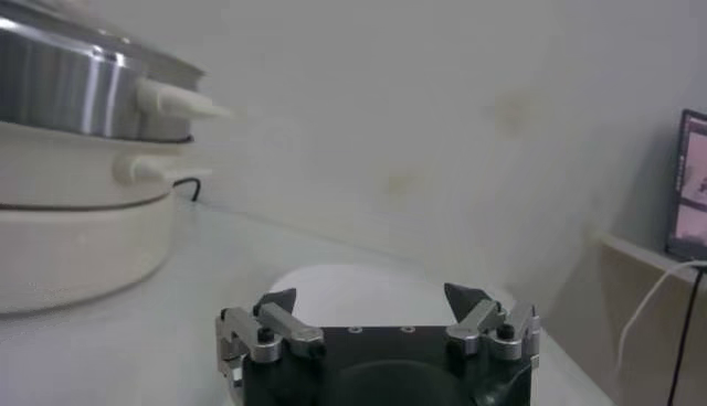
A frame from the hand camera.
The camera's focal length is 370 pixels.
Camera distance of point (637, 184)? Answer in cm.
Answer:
about 69.1 cm
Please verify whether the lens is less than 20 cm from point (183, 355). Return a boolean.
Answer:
false
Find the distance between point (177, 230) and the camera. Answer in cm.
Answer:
about 52.9 cm
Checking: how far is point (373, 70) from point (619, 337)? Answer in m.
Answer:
about 0.730 m
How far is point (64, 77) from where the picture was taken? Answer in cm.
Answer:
about 23.9 cm
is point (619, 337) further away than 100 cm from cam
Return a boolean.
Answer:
false
